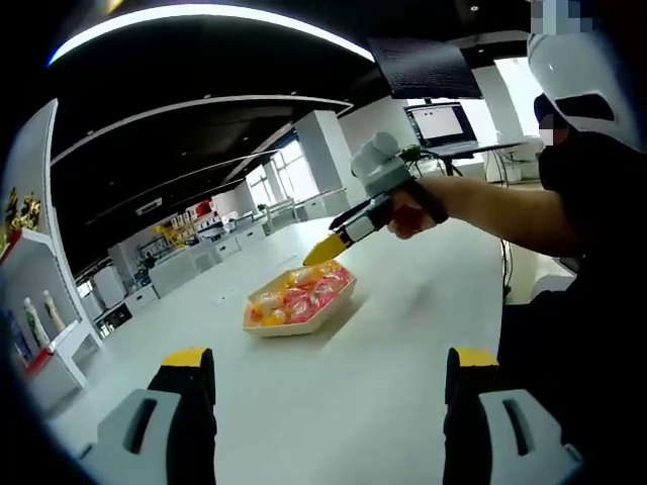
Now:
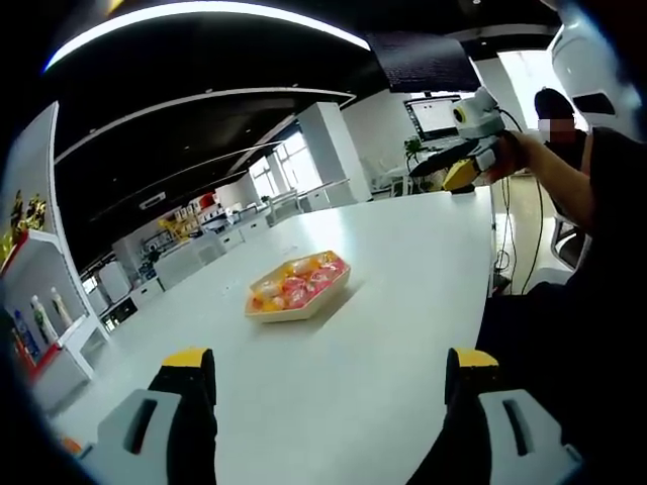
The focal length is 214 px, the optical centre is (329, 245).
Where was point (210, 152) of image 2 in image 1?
[208, 159]
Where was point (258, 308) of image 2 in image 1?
[257, 321]
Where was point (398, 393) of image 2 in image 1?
[418, 413]
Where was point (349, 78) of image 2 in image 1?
[347, 86]
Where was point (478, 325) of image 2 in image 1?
[497, 336]
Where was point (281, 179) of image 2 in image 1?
[278, 187]
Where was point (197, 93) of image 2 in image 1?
[196, 98]
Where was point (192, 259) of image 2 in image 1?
[188, 266]
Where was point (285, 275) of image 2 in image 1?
[286, 286]
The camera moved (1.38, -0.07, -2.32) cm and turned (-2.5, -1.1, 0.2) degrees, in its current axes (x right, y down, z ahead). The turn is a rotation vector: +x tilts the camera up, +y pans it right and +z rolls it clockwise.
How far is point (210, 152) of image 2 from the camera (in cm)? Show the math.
In image 1: (208, 159)
Lens distortion: too large to triangulate
Estimated depth ≈ 412.6 cm
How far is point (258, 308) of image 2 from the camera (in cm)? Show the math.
In image 1: (257, 321)
Lens distortion: too large to triangulate
Estimated depth ≈ 33.1 cm
